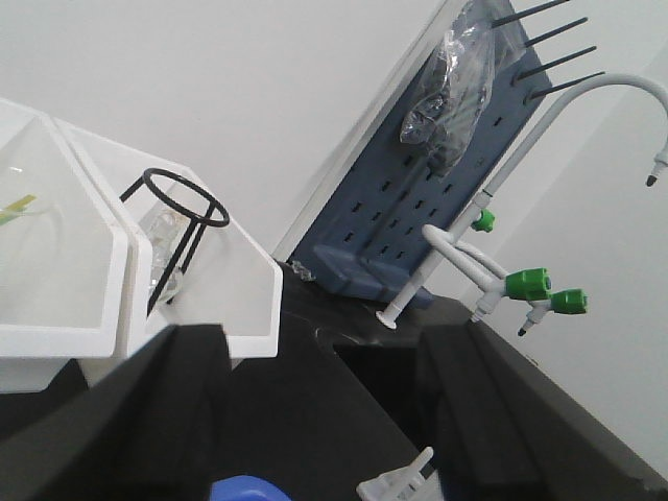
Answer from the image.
**Question:** What's the camera depth reading for the surface at (159, 243) (metres)? Number only.
**Answer:** 0.435

**Question:** How far is the surface at (483, 421) from me, looking through this camera (metres)? Number only.
**Answer:** 0.084

**Question:** Please report the distance between the lens and the surface at (509, 203). [metres] Number only.
**Answer:** 1.273

**Question:** how far is the surface at (610, 106) from the surface at (509, 203) in real life
[metres] Number only.
**Answer:** 0.348

